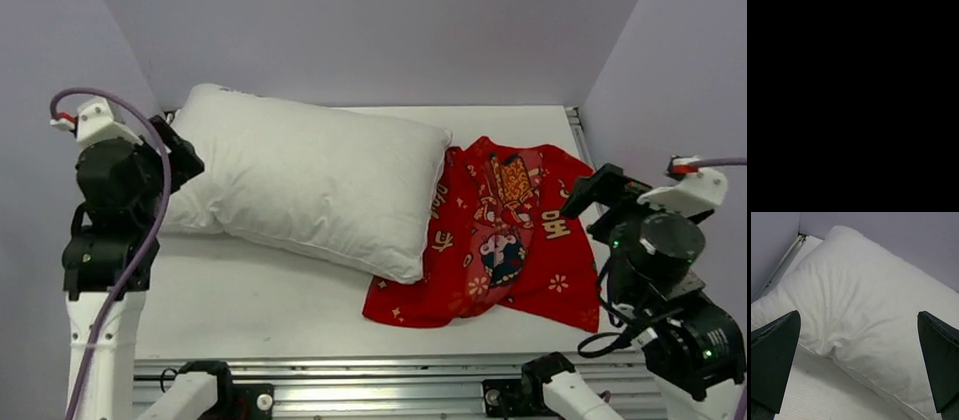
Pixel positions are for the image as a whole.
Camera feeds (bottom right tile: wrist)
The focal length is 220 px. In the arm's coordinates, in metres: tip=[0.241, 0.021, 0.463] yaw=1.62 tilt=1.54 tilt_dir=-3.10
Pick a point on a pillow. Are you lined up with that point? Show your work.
Pillow: pixel (874, 304)
Where the gripper would land if lowered vertically: (807, 411)
Gap right in the image ≈ 0.088 m
Gap up in the image ≈ 0.175 m
Image right, in the arm's axes = (cos(yaw), sin(yaw)) = (cos(1.62), sin(1.62)) = (-0.049, 0.999)
Image up, in the arm's axes = (-sin(yaw), cos(yaw)) = (-0.999, -0.049)
Move = gap right × image right + gap up × image up = 0.088 × (-0.049, 0.999) + 0.175 × (-0.999, -0.049) = (-0.179, 0.079) m
New position = tip + move = (0.241, 0.021) + (-0.179, 0.079) = (0.062, 0.100) m
Length of the move = √((-0.179)² + 0.079²) = 0.196 m
Lined up (within 0.02 m)? 0.196 ≥ 0.02, so no
